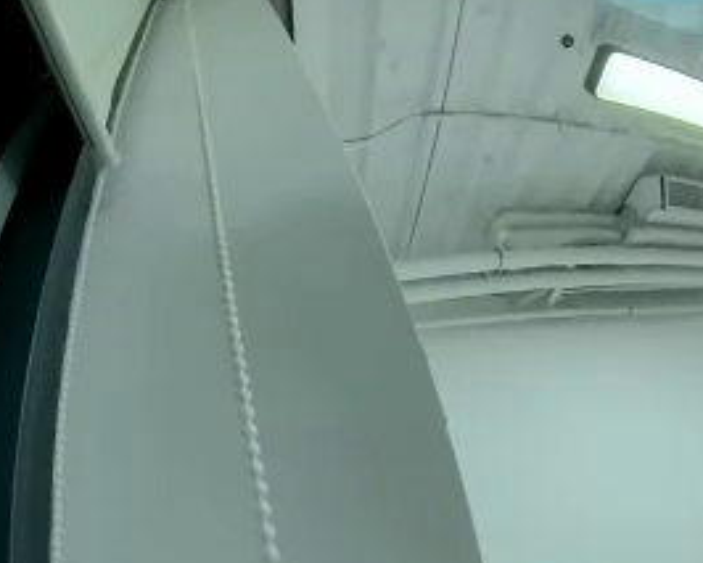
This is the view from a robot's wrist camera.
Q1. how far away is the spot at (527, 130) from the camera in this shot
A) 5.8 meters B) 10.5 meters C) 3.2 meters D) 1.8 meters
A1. D

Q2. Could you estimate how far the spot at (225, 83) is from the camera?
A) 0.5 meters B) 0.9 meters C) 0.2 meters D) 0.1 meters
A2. A

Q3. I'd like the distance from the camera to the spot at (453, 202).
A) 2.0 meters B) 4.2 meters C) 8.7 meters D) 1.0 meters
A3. A

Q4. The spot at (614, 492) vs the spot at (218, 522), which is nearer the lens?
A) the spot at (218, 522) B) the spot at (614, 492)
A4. A

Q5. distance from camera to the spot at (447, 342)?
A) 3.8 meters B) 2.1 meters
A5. B

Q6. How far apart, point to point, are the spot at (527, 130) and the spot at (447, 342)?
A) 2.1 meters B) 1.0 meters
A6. B

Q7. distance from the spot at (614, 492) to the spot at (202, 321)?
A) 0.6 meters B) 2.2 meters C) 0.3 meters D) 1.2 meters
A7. B

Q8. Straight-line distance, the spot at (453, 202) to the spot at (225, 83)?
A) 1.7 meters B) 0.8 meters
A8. A

